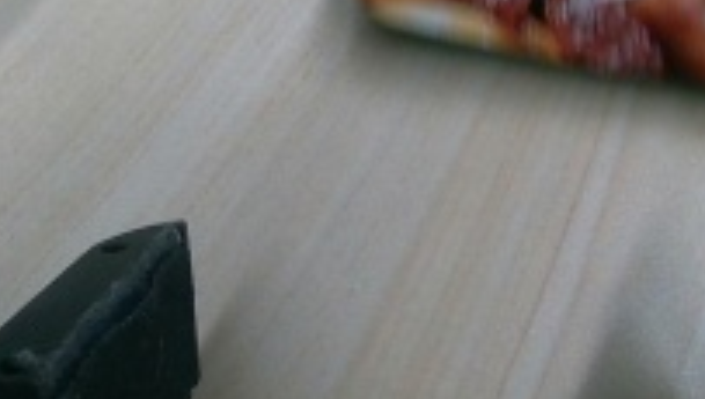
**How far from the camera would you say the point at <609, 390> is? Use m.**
0.111 meters from the camera.

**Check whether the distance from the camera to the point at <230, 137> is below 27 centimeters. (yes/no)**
Yes

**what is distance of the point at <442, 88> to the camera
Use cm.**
Around 13.2 centimeters.

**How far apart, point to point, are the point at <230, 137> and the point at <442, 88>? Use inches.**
Straight line: 1.5 inches.

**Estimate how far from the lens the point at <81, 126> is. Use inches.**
I'd say 5.0 inches.

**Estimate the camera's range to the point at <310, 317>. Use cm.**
Maybe 11.4 centimeters.

